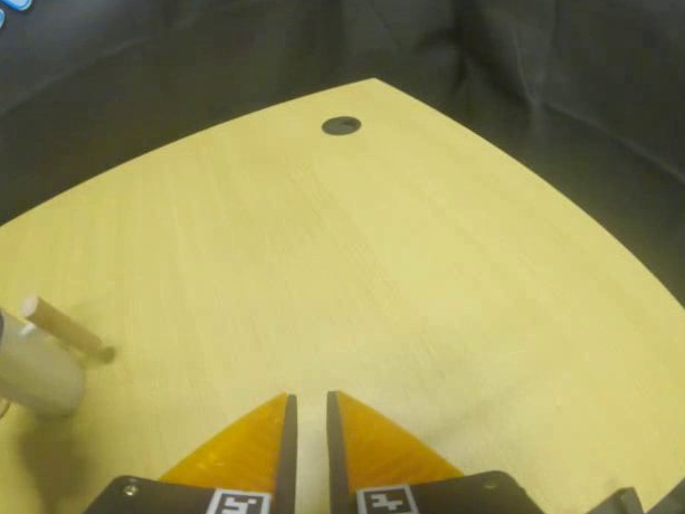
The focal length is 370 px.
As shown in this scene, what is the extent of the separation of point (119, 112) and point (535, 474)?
0.731m

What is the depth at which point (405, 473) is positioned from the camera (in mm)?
90

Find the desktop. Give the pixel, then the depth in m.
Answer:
(392, 281), 0.293 m

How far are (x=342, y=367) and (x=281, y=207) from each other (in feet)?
0.667

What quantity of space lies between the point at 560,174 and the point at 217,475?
21.95 inches

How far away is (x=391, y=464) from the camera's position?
9.5 cm

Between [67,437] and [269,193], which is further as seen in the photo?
[269,193]

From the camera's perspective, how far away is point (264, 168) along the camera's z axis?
0.420m

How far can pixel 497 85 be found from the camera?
50.3cm

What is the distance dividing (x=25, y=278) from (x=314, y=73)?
61.1 centimetres

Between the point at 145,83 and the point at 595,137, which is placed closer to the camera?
the point at 595,137

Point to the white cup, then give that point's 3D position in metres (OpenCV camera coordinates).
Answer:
(24, 370), at (-0.235, 0.102, 0.176)

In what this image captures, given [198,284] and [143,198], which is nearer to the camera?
[198,284]

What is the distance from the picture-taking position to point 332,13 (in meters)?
0.507

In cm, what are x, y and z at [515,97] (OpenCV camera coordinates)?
(28.7, -28.3, 47.6)

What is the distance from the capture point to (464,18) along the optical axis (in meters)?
0.479

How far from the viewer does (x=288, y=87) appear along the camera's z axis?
0.581m

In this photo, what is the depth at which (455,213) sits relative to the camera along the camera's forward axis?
335 mm

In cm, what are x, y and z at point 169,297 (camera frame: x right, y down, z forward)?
(-15.8, 4.4, 30.1)
